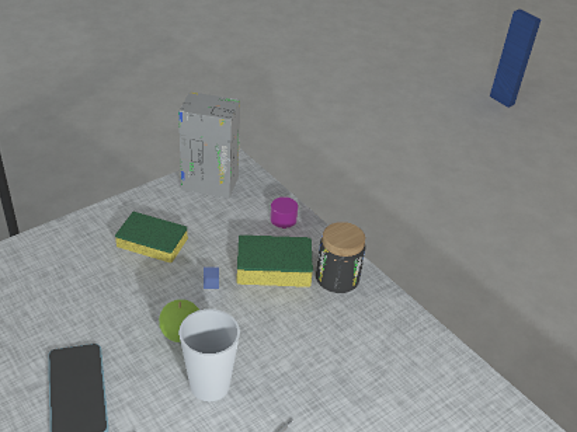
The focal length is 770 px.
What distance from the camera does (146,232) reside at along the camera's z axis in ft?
3.990

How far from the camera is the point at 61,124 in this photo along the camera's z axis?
2.632 metres

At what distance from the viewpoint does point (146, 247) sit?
120.0cm

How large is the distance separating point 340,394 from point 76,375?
14.10 inches

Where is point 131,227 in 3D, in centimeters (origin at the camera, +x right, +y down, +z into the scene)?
(-25.1, 1.9, 122.1)

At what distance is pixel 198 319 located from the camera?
991 mm

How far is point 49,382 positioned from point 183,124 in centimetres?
46.7

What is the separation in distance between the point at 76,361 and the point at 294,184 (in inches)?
58.49

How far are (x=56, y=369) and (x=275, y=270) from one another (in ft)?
1.143

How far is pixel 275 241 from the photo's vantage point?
3.949ft

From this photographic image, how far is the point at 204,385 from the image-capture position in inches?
38.80

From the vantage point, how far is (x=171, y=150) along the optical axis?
255.6cm

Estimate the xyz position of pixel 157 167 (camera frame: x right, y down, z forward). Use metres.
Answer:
(-0.423, -0.157, 2.484)

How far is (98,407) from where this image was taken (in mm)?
987

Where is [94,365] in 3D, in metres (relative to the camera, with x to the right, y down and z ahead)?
(-0.265, 0.205, 1.037)

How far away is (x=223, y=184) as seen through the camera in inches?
51.79

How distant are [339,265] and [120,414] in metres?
0.377
